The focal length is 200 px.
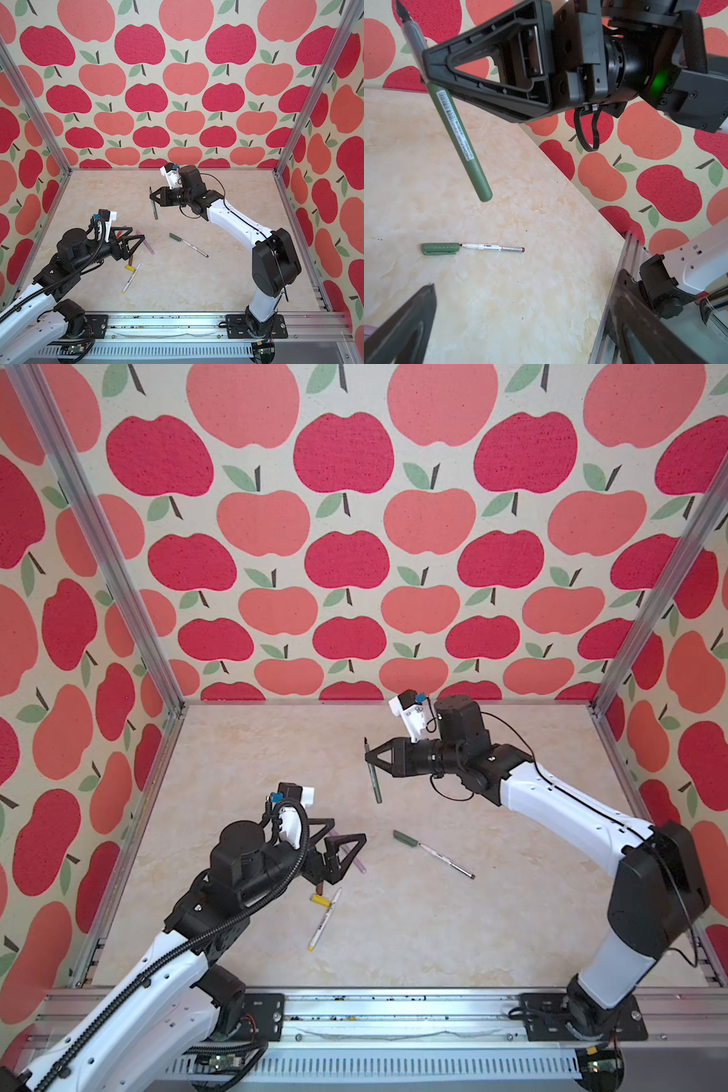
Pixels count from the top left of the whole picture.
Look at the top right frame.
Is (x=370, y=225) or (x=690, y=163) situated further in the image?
(x=690, y=163)

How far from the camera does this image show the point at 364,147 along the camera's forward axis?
339mm

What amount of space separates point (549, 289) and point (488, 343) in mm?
151

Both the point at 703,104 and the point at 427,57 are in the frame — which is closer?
the point at 427,57

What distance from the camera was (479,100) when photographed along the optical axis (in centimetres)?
14.4

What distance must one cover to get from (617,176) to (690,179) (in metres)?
0.199

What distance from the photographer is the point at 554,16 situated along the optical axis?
0.447 ft

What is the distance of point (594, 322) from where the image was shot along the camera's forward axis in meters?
0.423

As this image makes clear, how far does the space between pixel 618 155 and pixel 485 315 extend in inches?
24.04

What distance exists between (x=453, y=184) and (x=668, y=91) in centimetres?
38.8

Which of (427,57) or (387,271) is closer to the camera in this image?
(427,57)

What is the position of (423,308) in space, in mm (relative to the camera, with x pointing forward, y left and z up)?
(80, 51, -49)

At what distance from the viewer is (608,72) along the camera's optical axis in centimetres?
16.6

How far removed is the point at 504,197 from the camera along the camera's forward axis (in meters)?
0.488

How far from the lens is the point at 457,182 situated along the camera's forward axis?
427 millimetres

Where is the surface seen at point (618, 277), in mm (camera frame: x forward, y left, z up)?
(560, -182, -231)

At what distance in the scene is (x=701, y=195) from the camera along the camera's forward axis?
660 mm
